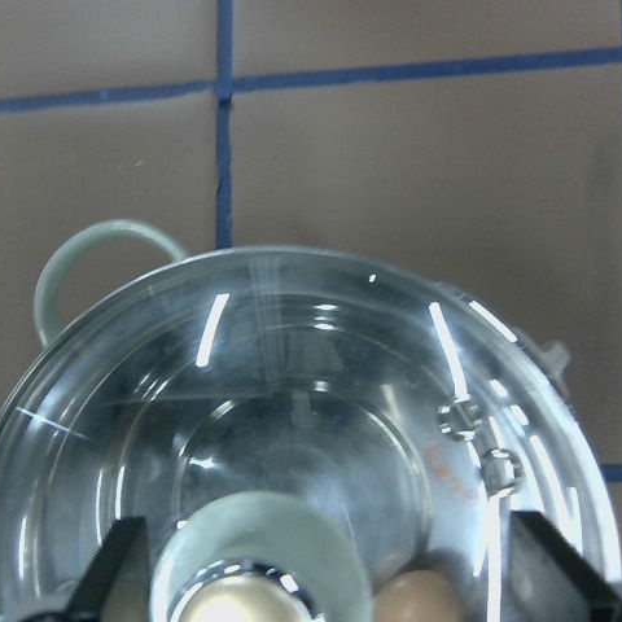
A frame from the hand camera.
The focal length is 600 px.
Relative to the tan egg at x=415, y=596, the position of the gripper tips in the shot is higher.
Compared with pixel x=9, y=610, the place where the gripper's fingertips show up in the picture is higher.
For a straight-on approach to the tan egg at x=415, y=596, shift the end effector 5.4 centimetres right and 9.4 centimetres down.
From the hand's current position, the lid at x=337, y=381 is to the right.
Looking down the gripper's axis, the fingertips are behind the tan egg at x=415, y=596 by 12.1 centimetres.
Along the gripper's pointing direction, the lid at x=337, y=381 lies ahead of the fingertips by 13.9 centimetres.
